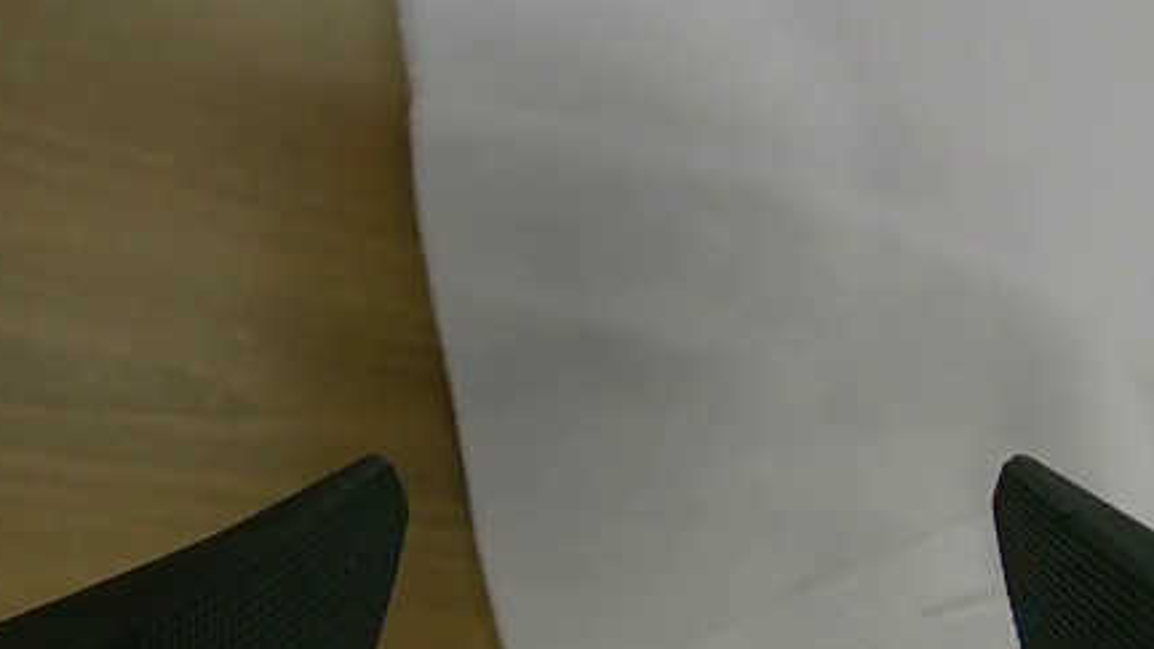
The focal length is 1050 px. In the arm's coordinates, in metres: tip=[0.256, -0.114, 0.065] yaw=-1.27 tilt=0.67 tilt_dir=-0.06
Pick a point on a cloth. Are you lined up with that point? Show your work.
Cloth: at (938, 86)
Going straight down, the gripper lands at: (627, 380)
Error right in the image ≈ 0.062 m
Error up in the image ≈ 0.054 m
Image right, in the arm's axes = (cos(yaw), sin(yaw)) = (cos(-1.27), sin(-1.27)) = (0.296, -0.955)
Image up, in the arm's axes = (-sin(yaw), cos(yaw)) = (0.955, 0.296)
Move = error right · image right + error up · image up = 0.062 · (0.296, -0.955) + 0.054 · (0.955, 0.296) = (0.070, -0.043) m
Target = tip + move = (0.256, -0.114) + (0.070, -0.043) = (0.326, -0.157) m
Length of the move = √(0.070² + (-0.043)²) = 0.082 m
Lined up (within 0.02 m)? 0.082 ≥ 0.02, so no
